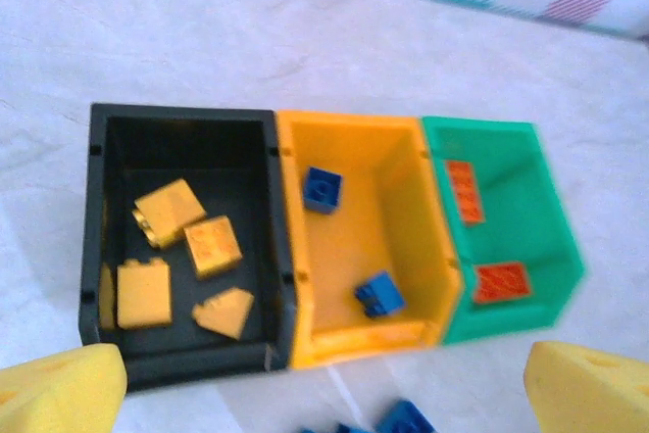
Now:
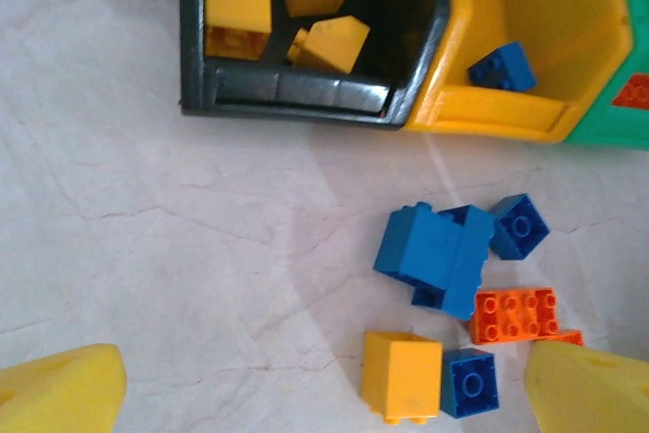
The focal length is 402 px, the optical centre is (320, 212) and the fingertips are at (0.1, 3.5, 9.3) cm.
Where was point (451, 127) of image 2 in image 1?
[332, 358]
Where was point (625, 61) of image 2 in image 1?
[463, 296]
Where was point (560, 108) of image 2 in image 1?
[424, 326]
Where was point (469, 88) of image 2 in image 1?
[337, 331]
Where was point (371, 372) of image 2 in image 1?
out of view
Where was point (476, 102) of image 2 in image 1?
[346, 338]
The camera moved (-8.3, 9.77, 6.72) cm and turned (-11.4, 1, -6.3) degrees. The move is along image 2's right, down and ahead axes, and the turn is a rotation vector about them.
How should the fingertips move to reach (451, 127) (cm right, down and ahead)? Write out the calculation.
In image 1: (332, 358)
Lens distortion: small
Without the rotation = (332, 358) rotated by (11.4, -1, 6.3) degrees = (314, 273)
Shift in y = 273 − 127 = 146 px
Pixels from centre = 273 − 212 = 61 px
Depth = (focal length × move down − pixels from centre × move ahead) / shift = (402 × 9.77 − 61 × 6.72) / 146 = (3927.54 − 409.92) / 146 = 3517.62 / 146 = 24.1 cm
Right of the camera = (x − centre x) × depth / focal length = (451 − 320) × 24.1 / 402 = 7.9 cm
Down from the camera = (y − centre y) × depth / focal length = (127 − 212) × 24.1 / 402 = -5.1 cm
From the fingertips = (right, down, depth) − fingertips = (7.9, -5.1, 24.1) − (0.1, 3.5, 9.3) = (7.8, -8.6, 14.8) cm
Between the fingers? no
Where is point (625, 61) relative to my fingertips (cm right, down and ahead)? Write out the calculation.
In image 1: (463, 296)
Lens distortion: small
Without the rotation = (463, 296) rotated by (11.4, -1, 6.3) degrees = (446, 229)
Shift in x = 446 − 625 = -179 px
Pixels from centre = 446 − 320 = 126 px
Depth = (focal length × move right − pixels from centre × move ahead) / shift = (402 × (-8.3) − 126 × 6.72) / (-179) = (-3336.6 − 846.72) / (-179) = -4183.32 / (-179) = 23.4 cm
Right of the camera ≈ 18.0 cm
Down from the camera ≈ -8.9 cm
From the fingertips = (right, down, depth) − fingertips = (18.0, -8.9, 23.4) − (0.1, 3.5, 9.3) = (17.9, -12.4, 14.1) cm
Between the fingers? no
